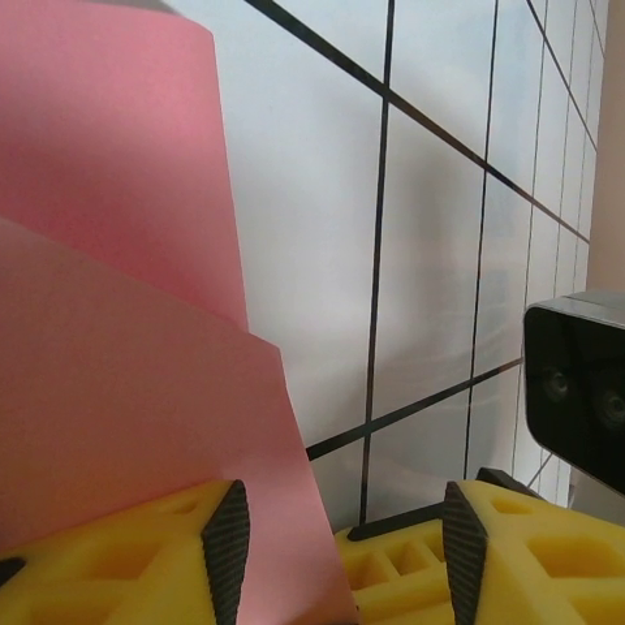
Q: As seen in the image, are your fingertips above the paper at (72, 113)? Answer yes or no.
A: No
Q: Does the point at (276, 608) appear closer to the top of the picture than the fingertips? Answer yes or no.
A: No
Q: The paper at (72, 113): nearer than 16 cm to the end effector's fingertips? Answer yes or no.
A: Yes
